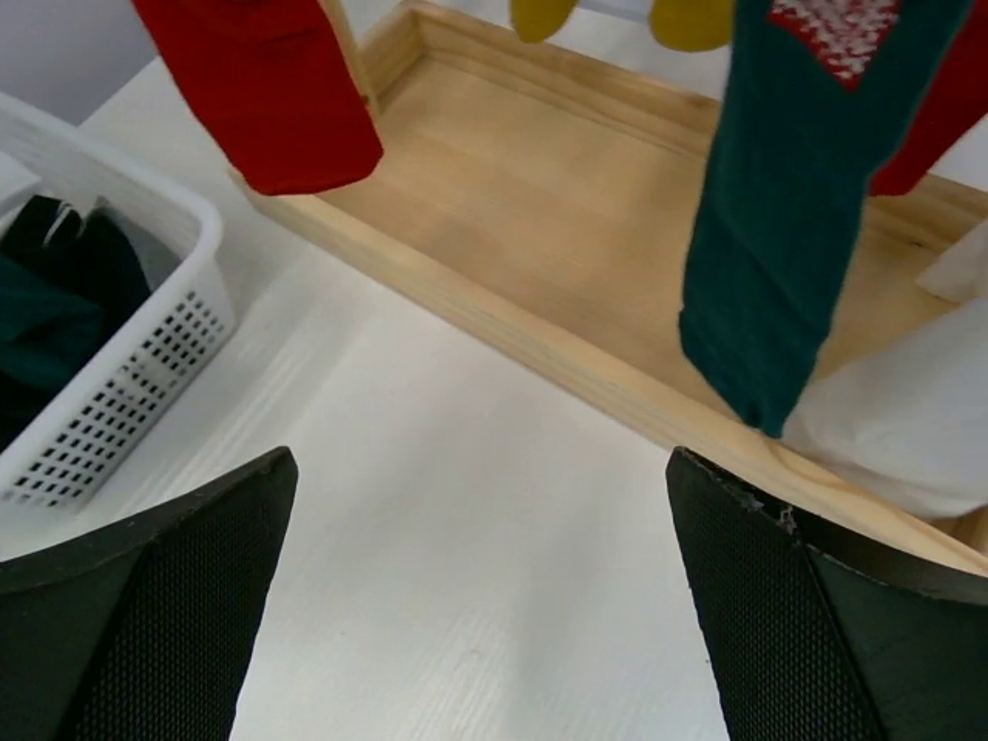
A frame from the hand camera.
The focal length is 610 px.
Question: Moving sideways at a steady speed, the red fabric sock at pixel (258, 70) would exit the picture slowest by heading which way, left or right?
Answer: right

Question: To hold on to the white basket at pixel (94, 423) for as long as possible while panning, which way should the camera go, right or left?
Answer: left

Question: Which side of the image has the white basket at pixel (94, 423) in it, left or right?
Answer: left

